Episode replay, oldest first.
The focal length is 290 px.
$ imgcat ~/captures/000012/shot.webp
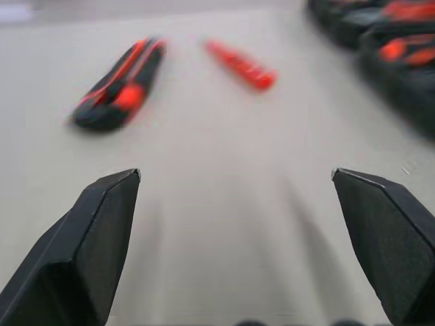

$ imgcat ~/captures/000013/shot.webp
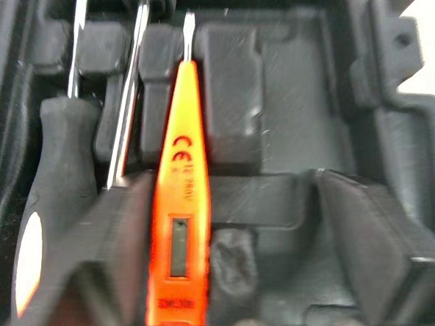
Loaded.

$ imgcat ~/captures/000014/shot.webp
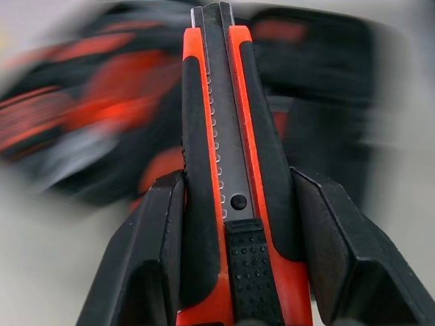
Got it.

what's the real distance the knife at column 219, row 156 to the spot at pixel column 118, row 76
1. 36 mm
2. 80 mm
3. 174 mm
3.
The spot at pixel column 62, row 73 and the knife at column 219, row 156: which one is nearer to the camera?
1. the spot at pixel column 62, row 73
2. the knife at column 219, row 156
2.
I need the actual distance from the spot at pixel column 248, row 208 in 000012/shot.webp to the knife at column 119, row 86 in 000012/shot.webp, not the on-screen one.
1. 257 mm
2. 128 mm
2.
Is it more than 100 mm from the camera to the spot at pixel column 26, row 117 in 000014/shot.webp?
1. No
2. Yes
2.
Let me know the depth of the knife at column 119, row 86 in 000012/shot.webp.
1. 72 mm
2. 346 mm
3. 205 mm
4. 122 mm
3.
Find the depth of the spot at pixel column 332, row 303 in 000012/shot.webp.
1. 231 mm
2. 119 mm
2.
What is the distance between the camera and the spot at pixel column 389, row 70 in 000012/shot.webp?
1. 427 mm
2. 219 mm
2.
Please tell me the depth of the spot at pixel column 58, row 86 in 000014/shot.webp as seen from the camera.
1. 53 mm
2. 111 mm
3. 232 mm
3.
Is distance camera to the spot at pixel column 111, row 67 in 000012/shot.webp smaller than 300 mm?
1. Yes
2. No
1.
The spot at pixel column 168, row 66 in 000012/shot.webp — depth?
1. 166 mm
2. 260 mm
2.
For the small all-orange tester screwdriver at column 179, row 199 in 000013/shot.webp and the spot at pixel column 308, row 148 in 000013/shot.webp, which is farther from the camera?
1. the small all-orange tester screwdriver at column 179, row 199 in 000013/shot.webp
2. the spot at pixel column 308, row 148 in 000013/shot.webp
2.
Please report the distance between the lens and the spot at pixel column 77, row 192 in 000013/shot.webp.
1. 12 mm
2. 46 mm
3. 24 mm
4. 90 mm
4.
